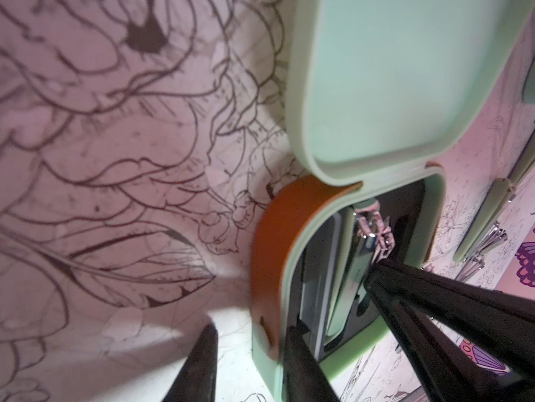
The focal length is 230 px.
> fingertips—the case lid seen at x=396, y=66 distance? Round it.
roughly 10 centimetres
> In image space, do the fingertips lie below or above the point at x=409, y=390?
above
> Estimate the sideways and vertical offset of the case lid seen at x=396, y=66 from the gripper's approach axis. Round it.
right: 4 centimetres, then up: 9 centimetres
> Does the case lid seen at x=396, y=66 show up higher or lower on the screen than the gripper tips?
higher
